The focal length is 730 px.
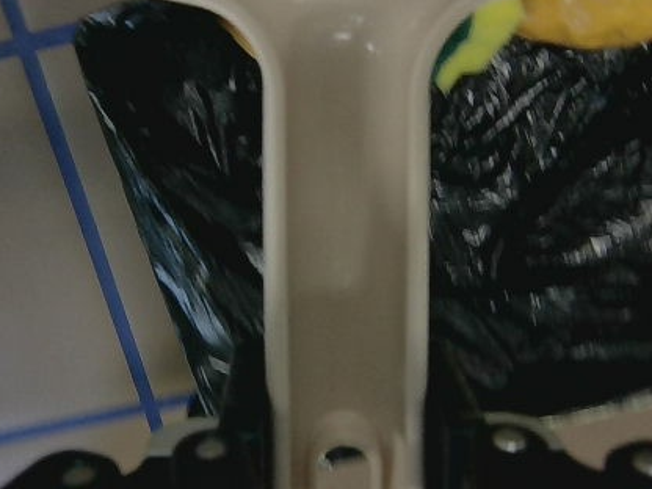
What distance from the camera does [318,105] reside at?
0.137 m

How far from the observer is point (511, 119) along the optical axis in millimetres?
375

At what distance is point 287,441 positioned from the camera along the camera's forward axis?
14.3cm

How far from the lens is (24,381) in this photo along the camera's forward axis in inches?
18.56

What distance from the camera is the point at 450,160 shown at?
38.1 cm

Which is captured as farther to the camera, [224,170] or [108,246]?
[108,246]

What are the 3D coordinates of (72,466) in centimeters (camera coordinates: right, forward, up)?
(-3.5, 10.2, -3.1)

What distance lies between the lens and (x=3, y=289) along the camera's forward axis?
446 mm

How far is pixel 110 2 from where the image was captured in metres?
0.383

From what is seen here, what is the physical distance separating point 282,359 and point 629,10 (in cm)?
26.4

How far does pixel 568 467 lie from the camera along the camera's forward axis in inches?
4.25

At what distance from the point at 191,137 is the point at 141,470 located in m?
0.269

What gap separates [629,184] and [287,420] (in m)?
0.304

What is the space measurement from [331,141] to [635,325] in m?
0.329

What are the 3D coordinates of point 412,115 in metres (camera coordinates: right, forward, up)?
(0.016, 0.135, 0.024)

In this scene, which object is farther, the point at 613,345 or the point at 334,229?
the point at 613,345

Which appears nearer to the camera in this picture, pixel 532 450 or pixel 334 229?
pixel 532 450

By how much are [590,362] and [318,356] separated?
0.315 m

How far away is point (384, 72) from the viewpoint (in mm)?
136

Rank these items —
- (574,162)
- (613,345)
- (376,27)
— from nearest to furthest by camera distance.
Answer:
(376,27) → (574,162) → (613,345)

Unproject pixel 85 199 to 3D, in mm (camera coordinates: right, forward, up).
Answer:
(-143, 428, 26)

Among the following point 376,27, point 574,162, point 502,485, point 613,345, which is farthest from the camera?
point 613,345

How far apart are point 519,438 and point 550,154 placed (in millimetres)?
292
